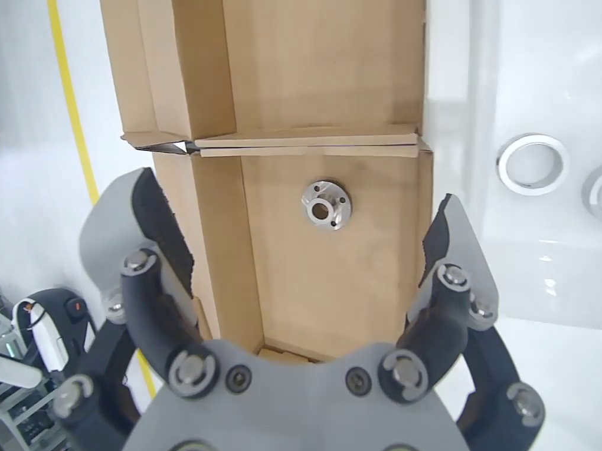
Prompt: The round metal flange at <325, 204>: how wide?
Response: Maybe 49 mm.

